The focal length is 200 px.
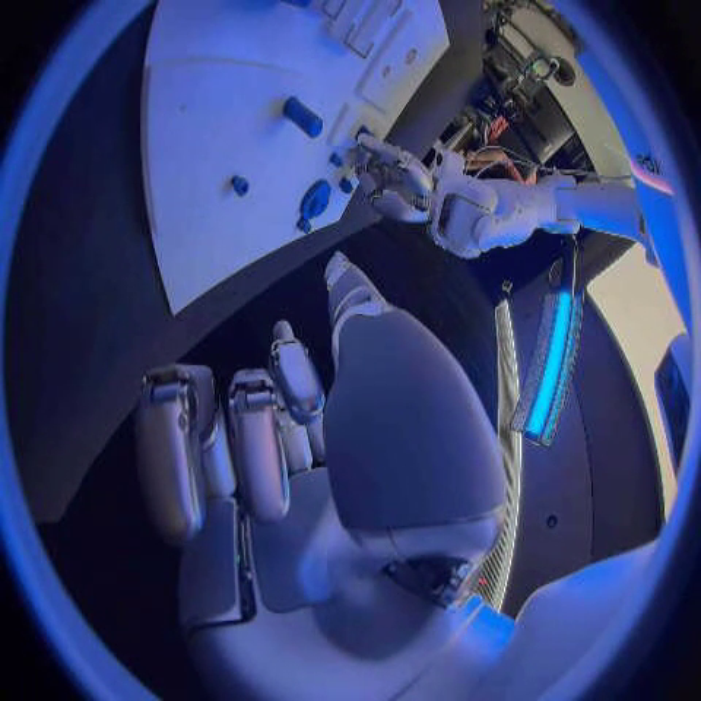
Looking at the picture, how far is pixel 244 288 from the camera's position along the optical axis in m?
0.32

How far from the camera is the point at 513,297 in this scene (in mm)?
2066

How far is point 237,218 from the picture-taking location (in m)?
0.18

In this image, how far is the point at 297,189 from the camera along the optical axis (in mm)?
234

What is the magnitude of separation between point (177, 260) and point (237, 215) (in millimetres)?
74

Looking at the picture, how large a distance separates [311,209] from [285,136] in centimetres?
14.0

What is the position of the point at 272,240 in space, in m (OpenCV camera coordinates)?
(-0.112, -0.138, 0.279)

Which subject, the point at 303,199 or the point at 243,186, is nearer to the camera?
the point at 243,186

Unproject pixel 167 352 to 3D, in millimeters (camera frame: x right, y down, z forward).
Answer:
(-267, 3, 228)

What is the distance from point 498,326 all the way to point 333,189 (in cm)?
255.0

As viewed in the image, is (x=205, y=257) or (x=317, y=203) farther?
(x=317, y=203)

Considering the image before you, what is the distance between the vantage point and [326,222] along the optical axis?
398 mm

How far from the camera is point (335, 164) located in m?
0.24

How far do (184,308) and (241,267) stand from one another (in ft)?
0.31

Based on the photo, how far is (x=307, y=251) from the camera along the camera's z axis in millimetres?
439

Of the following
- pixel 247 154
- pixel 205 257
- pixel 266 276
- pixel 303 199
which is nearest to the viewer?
pixel 247 154

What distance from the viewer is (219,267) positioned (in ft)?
0.71

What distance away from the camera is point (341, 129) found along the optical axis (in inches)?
7.45

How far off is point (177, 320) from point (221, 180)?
0.17 metres

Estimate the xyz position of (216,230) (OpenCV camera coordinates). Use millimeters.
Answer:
(-133, -101, 166)

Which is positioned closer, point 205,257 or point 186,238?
point 186,238

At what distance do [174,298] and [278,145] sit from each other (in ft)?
0.58

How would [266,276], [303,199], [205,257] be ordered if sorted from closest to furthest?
[205,257]
[303,199]
[266,276]
